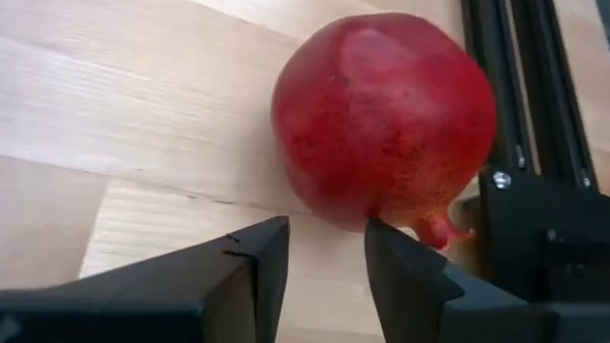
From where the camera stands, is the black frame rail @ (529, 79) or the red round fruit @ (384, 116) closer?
The red round fruit is closer.
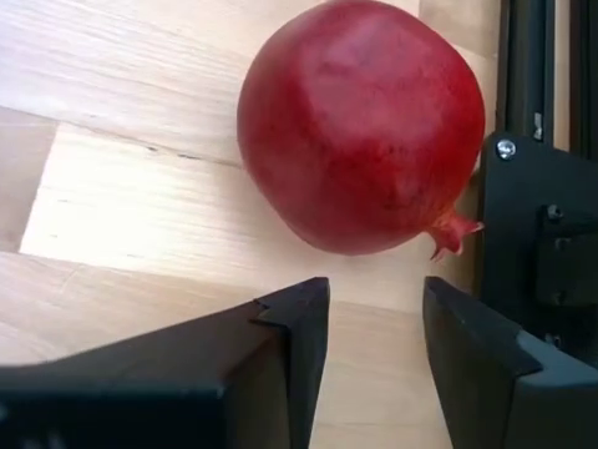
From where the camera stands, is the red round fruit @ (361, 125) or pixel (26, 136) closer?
The red round fruit @ (361, 125) is closer.
